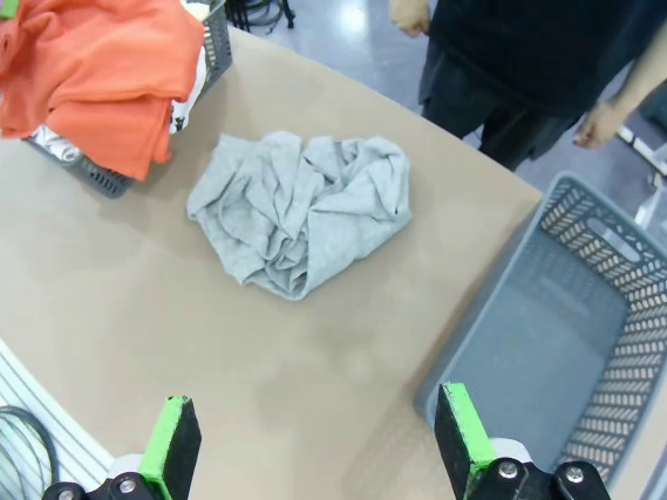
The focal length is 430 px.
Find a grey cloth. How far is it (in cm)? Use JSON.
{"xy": [288, 211], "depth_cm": 46.8}
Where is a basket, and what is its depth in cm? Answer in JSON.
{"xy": [559, 350], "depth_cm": 47.9}
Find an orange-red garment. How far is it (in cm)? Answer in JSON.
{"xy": [95, 69], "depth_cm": 34.3}
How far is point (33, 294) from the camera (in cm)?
49.4
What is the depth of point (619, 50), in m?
0.477
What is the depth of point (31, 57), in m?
0.334
